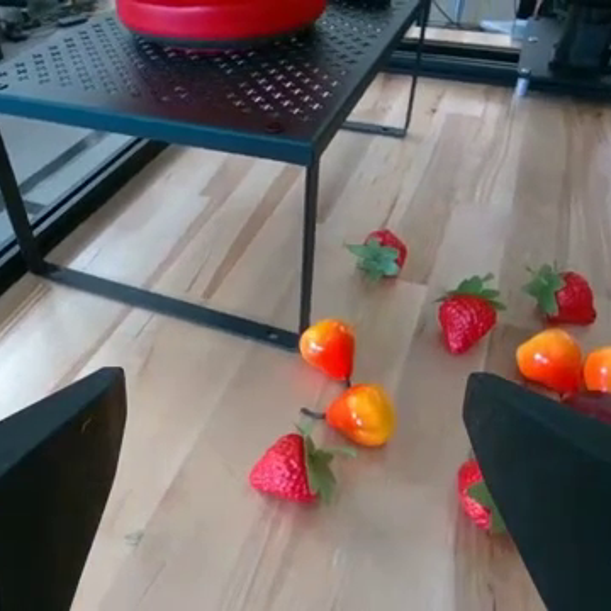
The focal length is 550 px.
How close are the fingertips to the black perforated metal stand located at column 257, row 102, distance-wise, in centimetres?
My estimate: 21.7 centimetres.

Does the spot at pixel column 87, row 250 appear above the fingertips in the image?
Yes.

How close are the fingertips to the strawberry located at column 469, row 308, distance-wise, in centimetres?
My estimate: 24.8 centimetres.

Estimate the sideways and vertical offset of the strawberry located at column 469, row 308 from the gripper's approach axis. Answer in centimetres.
You'd move 11.8 centimetres to the right and 5.5 centimetres down.

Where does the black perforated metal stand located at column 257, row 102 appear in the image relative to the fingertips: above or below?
In the image, the black perforated metal stand located at column 257, row 102 is above the fingertips.

